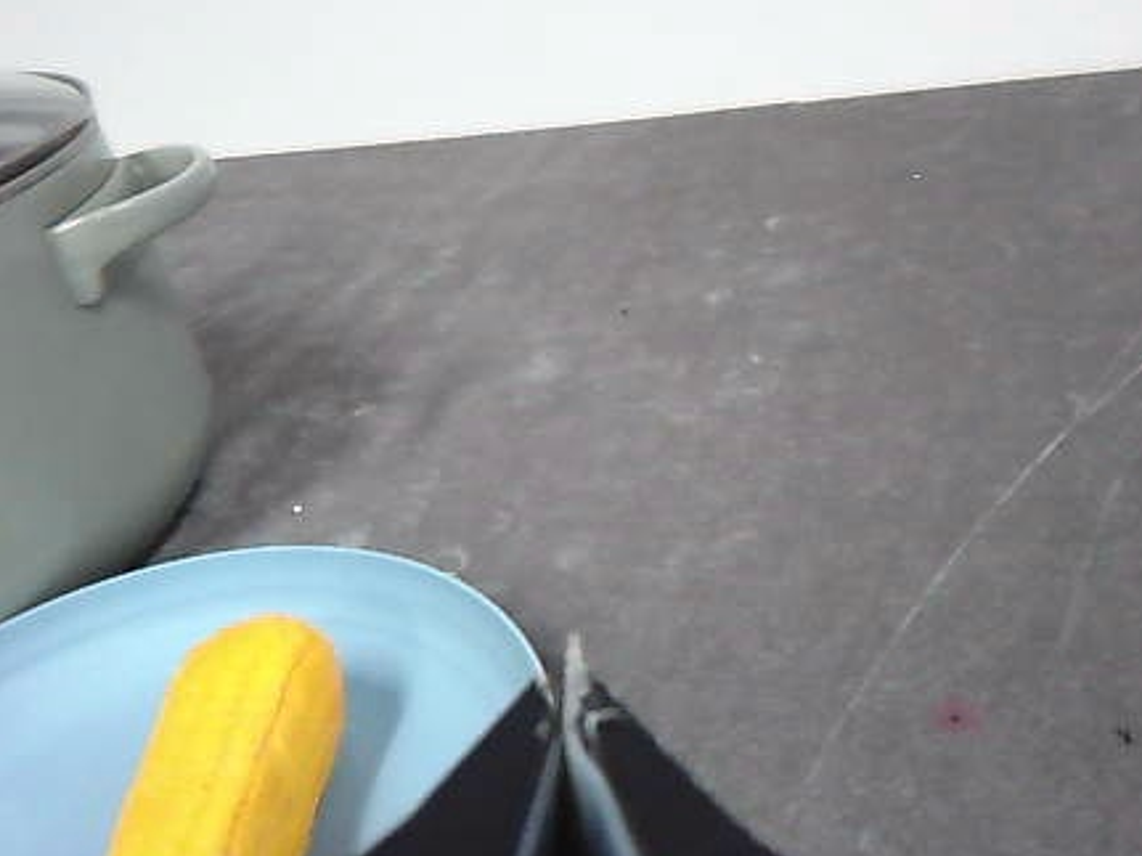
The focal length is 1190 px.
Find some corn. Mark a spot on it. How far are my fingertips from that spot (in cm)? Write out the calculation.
Where the fingertips would meet: pixel (565, 706), depth ≈ 13.4 cm
Corn: pixel (218, 809), depth ≈ 25.2 cm
Forward = object depth - fingertip depth = 25.2 - 13.4 = 11.8 cm
Right of the fingertips ≈ -7.3 cm
Down from the fingertips ≈ 4.5 cm
Total distance = √(forward² + right² + down²) = √(11.8² + (-7.3)² + 4.5²) = 14.6 cm
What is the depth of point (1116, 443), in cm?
37.9
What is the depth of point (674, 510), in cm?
38.9
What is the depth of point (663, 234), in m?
0.599
